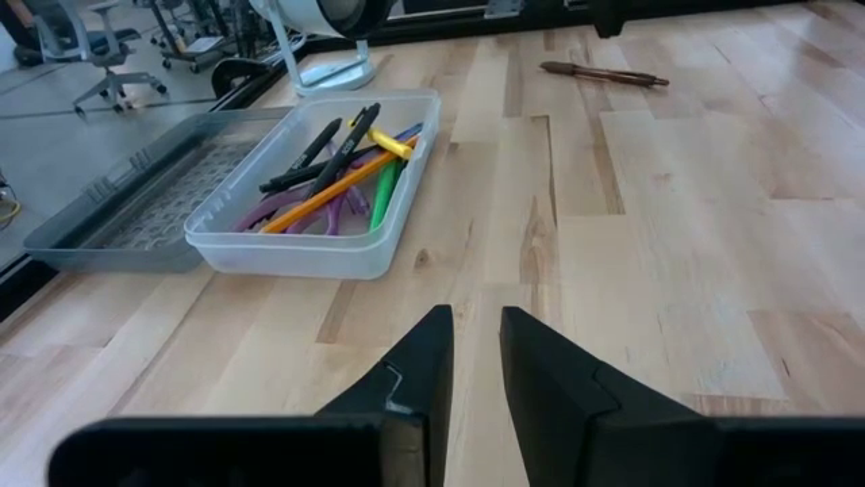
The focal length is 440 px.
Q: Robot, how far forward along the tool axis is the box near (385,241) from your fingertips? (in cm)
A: 14.8 centimetres.
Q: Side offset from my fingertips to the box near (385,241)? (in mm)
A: Left 40 millimetres.
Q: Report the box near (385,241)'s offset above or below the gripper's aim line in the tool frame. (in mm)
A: Down 30 millimetres.
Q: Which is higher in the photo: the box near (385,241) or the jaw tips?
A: The box near (385,241).
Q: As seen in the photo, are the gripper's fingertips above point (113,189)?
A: No.
